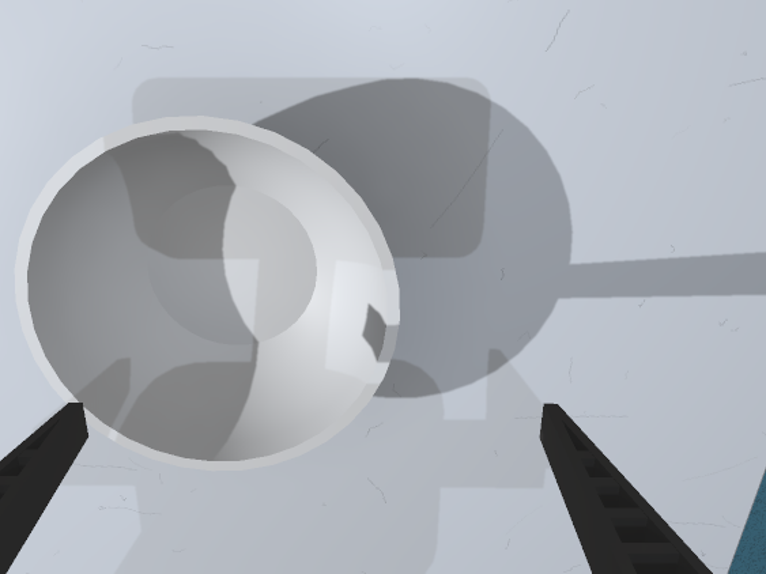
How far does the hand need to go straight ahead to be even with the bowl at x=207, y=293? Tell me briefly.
Estimated 5.6 cm.
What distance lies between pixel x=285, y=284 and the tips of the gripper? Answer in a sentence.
I estimate 5.7 cm.
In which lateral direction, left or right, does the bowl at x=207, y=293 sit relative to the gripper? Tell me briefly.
Easy: left.
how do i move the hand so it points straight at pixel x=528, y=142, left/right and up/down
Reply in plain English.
Needs 5.5 cm to the right and 4.5 cm up to point at pixel x=528, y=142.
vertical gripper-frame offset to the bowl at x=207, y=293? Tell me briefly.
Target offset 0.3 cm up.
